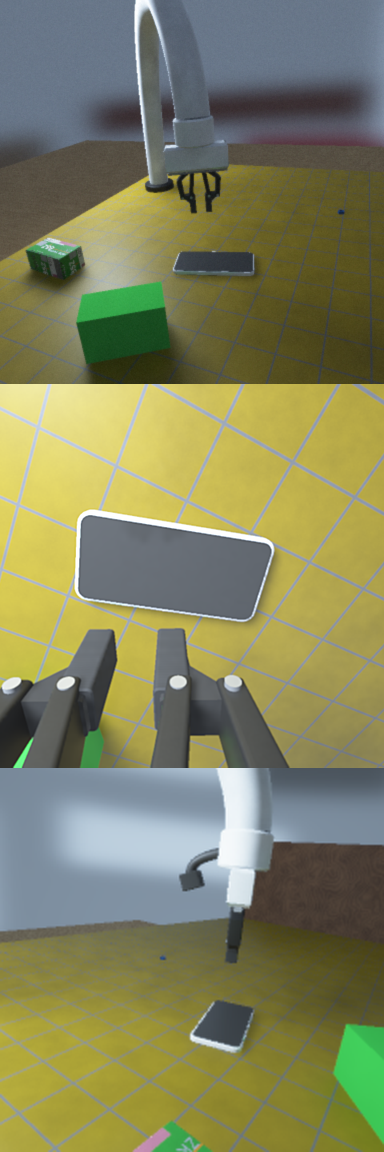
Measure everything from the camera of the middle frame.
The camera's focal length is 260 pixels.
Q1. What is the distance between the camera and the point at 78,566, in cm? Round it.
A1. 19 cm.

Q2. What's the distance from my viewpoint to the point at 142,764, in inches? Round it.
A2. 11 in.

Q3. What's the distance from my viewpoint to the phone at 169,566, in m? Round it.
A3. 0.20 m.

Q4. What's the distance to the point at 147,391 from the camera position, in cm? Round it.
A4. 16 cm.

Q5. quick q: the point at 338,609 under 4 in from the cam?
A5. No.

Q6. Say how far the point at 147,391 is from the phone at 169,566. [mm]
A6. 116 mm.

